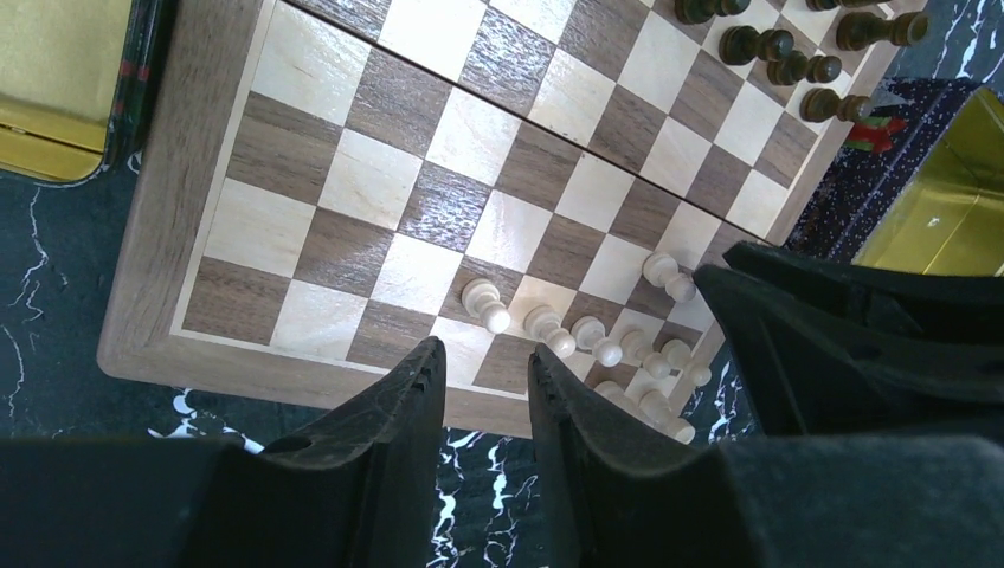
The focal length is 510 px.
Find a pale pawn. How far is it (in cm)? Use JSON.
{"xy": [594, 342], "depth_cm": 23.9}
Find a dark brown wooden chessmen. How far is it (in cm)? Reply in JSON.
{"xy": [862, 28], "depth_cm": 22.7}
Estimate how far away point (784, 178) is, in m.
0.259
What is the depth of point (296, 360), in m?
0.206
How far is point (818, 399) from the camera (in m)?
0.183
